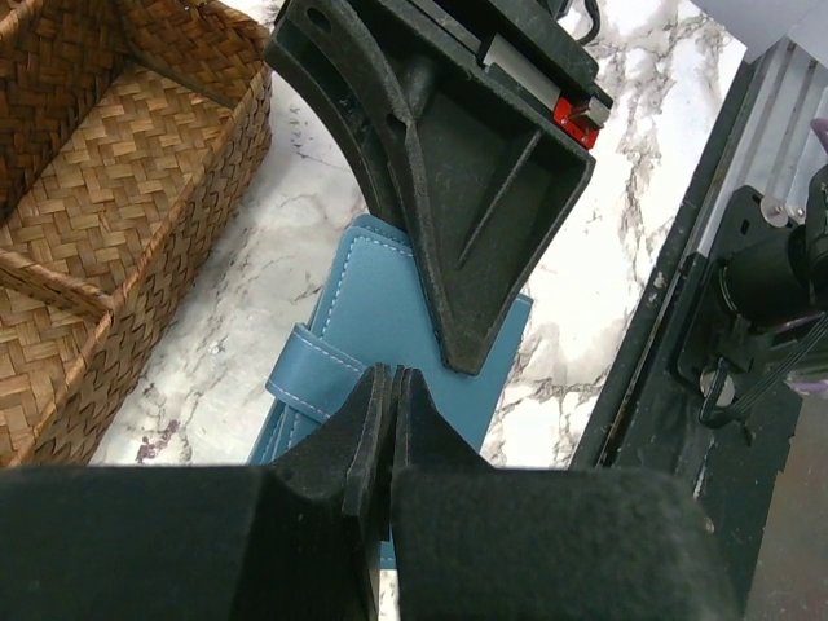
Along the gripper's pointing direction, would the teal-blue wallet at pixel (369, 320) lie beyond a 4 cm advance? No.
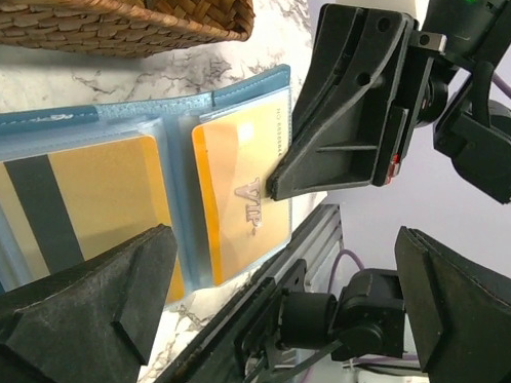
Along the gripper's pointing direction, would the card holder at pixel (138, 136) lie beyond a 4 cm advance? No.
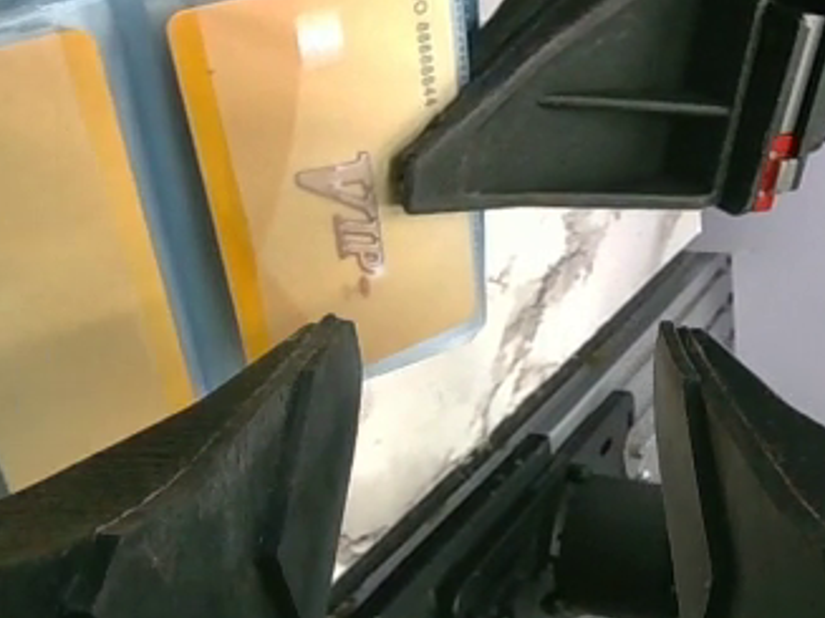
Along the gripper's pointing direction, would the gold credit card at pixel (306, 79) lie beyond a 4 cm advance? Yes.
